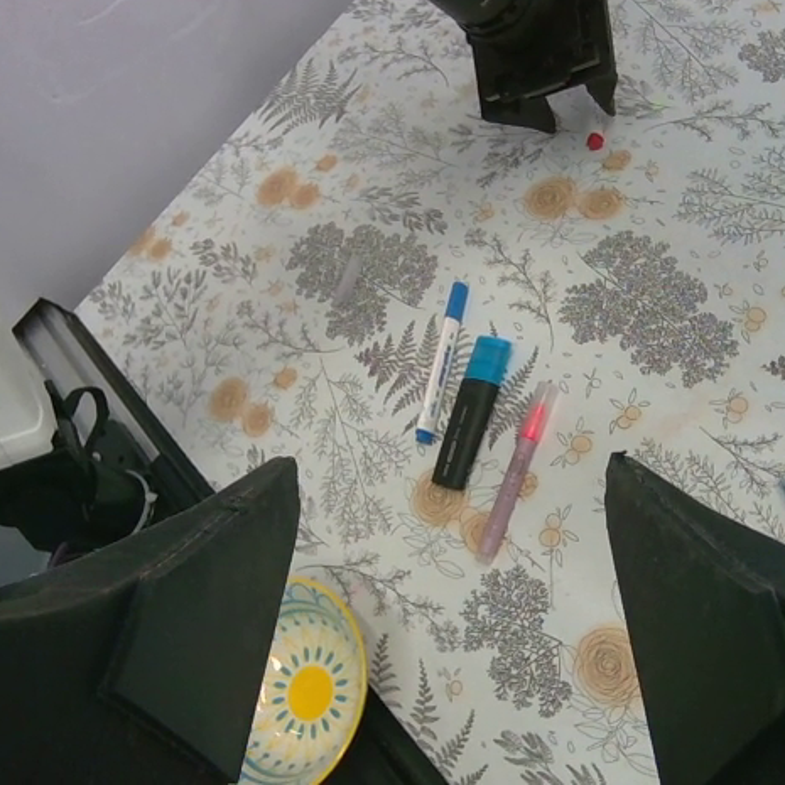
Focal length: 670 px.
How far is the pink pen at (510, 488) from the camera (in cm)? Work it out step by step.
True size ≈ 11.7 cm
Edge pixels: (485, 561), (548, 383)
Size in the image = √((548 - 485)² + (561 - 383)²) = 189 px
Distance from the camera = focal length × true size / size in the image = 670 × 11.7 / 189 = 41.5 cm
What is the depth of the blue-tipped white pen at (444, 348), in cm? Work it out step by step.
True size ≈ 12.3 cm
Edge pixels: (423, 442), (460, 282)
Size in the image = √((460 - 423)² + (442 - 282)²) = 164 px
Distance from the camera = focal length × true size / size in the image = 670 × 12.3 / 164 = 50.2 cm
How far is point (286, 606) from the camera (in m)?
0.41
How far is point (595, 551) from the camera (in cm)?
38.4
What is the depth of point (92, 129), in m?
0.64
